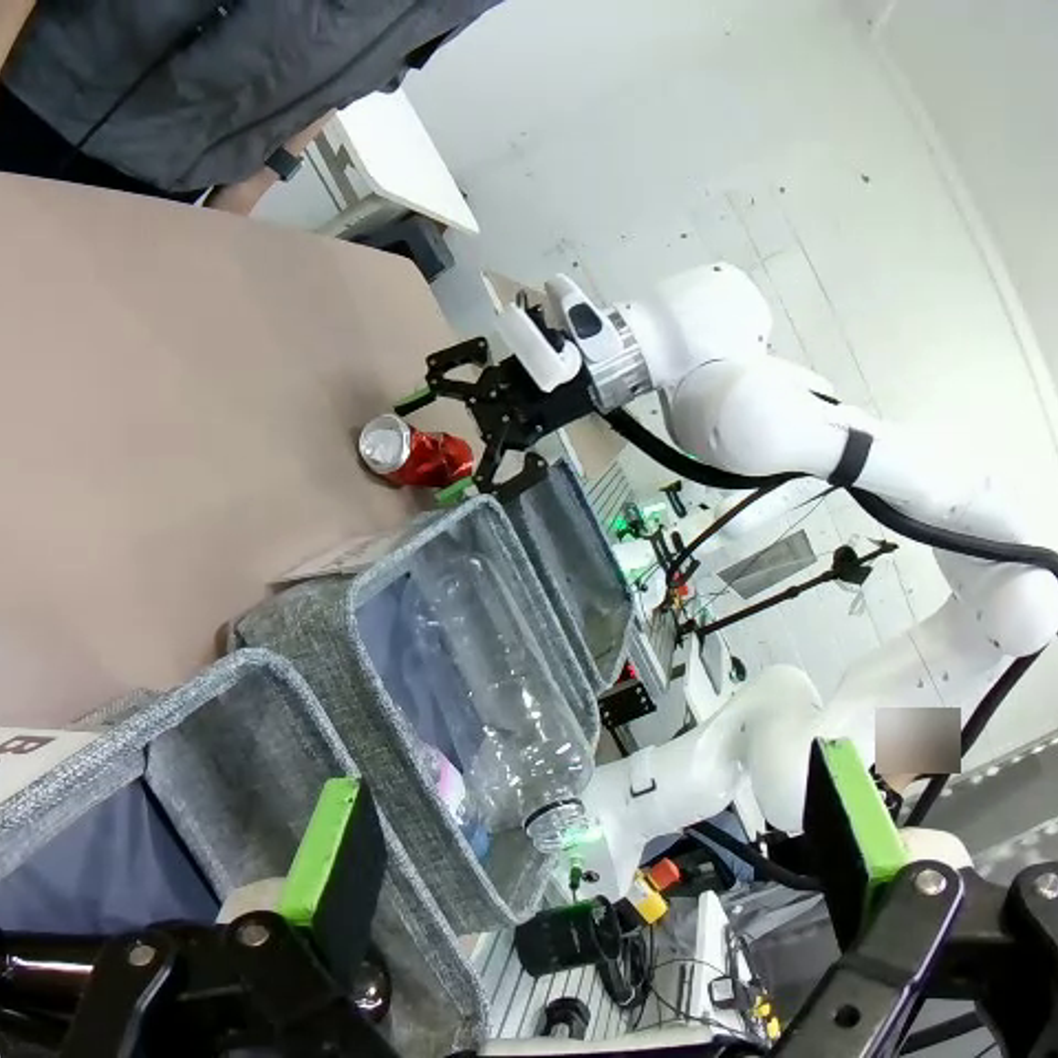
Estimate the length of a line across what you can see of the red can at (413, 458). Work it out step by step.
Actual size ≈ 4.8 cm
Edge pixels: (405, 484), (423, 432)
Size in the image = √((423 − 405)² + (484 − 432)²) = 55 px
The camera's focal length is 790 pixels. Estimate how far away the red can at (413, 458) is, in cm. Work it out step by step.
Depth = focal length × actual size / size in the image = 790 × 4.8 / 55 = 68.9 cm
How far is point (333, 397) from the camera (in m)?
0.665
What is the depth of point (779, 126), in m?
3.173
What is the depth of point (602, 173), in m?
3.545
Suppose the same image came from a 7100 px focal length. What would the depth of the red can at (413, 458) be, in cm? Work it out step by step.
Depth = focal length × actual size / size in the image = 7100 × 4.8 / 55 = 619.6 cm
